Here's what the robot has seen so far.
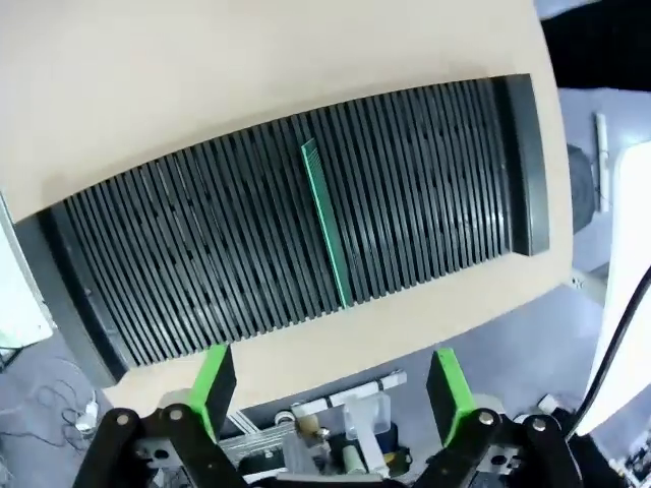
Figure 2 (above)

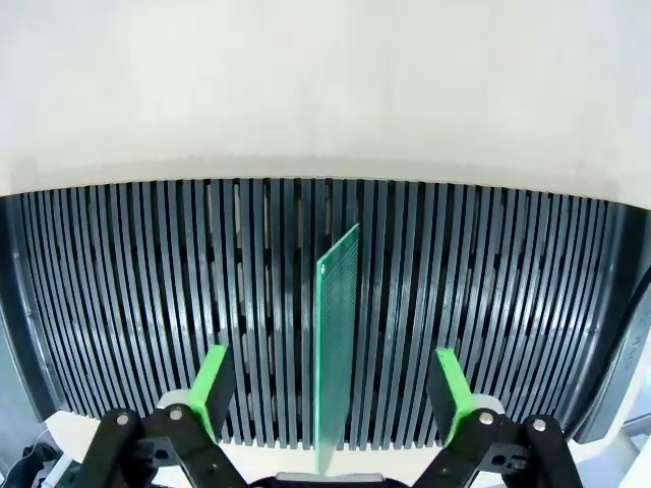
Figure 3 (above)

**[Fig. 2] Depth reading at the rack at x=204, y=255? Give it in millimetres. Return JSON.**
{"answer_mm": 294}

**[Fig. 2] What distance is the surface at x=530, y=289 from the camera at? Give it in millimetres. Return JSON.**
{"answer_mm": 401}

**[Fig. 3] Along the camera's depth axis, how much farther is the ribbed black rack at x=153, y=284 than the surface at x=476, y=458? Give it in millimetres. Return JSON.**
{"answer_mm": 118}

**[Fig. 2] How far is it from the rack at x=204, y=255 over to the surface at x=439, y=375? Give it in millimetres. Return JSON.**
{"answer_mm": 228}

